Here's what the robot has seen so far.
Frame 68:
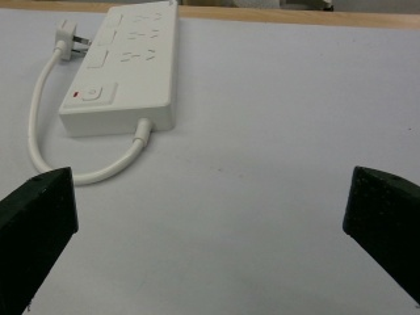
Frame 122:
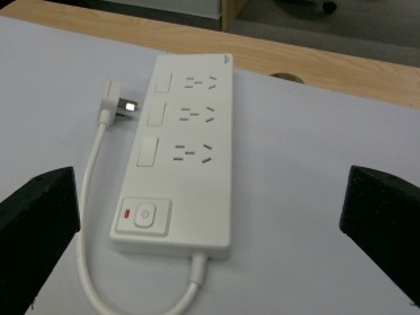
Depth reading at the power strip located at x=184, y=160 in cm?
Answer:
23.1 cm
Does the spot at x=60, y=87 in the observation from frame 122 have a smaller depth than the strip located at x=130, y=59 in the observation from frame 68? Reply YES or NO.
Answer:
NO
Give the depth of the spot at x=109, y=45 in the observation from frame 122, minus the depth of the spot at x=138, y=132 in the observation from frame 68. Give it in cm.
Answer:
17.6 cm
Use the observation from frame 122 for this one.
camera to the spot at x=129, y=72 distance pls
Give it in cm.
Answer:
34.2 cm
